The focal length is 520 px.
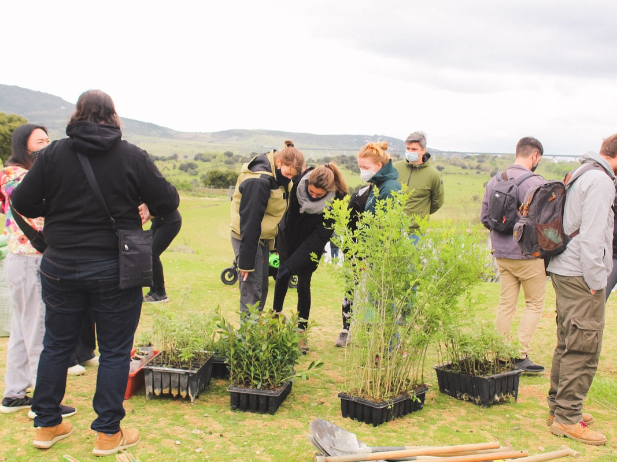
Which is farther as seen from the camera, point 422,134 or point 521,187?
point 422,134

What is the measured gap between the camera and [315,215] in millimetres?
5523

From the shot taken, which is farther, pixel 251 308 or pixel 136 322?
pixel 251 308

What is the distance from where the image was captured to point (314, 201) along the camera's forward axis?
541cm

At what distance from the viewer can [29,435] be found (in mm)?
3522

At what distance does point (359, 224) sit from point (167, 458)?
6.74ft

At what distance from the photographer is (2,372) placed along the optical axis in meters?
4.77

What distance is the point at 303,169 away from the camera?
5.39m

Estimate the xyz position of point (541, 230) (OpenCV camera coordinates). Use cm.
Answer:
(174, 0, 384)

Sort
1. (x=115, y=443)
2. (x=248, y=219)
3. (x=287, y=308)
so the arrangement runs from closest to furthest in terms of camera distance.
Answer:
(x=115, y=443) < (x=248, y=219) < (x=287, y=308)

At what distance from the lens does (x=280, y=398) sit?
4089 millimetres

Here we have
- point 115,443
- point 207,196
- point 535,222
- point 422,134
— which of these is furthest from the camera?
point 207,196

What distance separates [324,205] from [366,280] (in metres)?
1.60

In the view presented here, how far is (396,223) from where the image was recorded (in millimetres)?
3817

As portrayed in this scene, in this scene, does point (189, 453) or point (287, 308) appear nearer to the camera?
point (189, 453)

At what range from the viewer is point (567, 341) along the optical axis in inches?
149

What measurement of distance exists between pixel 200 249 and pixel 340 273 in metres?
14.6

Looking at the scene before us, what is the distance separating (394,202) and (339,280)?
2.42 ft

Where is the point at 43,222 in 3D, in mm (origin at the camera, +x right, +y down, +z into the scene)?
(-1899, -60, 3785)

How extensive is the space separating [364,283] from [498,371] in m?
1.52

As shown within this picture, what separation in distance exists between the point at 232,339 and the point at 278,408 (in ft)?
2.17

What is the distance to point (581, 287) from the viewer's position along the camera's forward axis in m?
3.68

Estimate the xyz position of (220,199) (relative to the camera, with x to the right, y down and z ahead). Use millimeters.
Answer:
(-6946, -2478, 41148)
